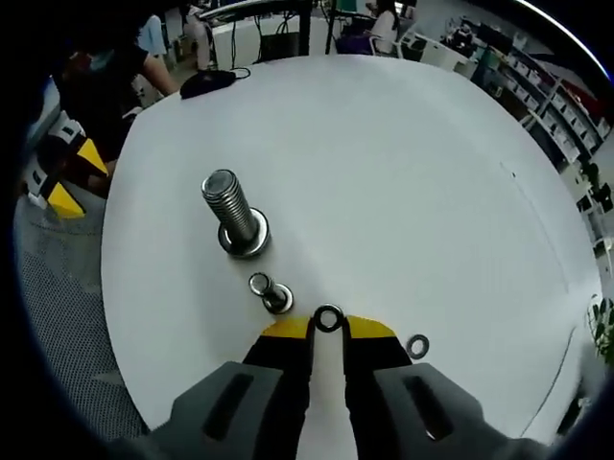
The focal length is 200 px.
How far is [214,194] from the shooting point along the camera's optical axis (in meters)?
0.082

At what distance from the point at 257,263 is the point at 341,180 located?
99mm

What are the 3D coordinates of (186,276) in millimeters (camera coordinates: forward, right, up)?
(127, -101, -37)

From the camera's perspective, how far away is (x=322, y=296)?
13.0 centimetres

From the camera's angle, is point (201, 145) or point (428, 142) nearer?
point (201, 145)

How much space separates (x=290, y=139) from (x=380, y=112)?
0.461 feet

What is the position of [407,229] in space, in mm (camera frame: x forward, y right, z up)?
(157, 73, -1)

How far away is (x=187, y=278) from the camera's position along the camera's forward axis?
12.7 centimetres

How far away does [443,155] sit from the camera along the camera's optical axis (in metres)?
0.210

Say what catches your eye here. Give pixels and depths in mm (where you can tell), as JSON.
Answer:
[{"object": "large threaded stud", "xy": [228, 203], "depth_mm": 90}, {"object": "smaller stud", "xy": [271, 293]}, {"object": "white table", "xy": [403, 172], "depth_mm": 187}, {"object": "small washer", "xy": [329, 317], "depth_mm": 123}]

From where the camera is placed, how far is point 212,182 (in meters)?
0.085

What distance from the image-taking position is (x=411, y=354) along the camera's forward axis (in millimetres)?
112

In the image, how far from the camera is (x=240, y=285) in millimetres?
129

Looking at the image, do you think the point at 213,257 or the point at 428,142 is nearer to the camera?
the point at 213,257

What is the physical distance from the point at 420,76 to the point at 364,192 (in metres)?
0.487

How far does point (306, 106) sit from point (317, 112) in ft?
0.068

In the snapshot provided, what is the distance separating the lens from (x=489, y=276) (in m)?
0.141

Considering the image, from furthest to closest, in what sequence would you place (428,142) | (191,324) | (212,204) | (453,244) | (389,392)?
(428,142)
(453,244)
(191,324)
(212,204)
(389,392)
